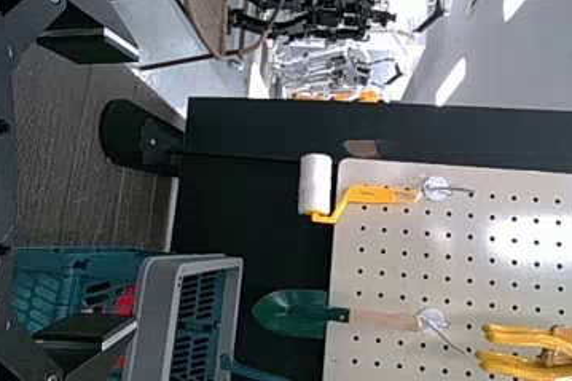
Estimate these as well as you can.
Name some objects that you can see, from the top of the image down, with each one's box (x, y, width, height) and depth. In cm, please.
- yellow paint roller: [298, 153, 123, 70]; 45.5 cm
- white hook: [421, 177, 54, 24]; 46.1 cm
- teal plastic crate: [11, 247, 152, 86]; 26.1 cm
- gray plastic crate: [124, 255, 118, 126]; 44.1 cm
- green garden trowel: [252, 290, 172, 50]; 44.2 cm
- white hook: [417, 308, 50, 46]; 45.0 cm

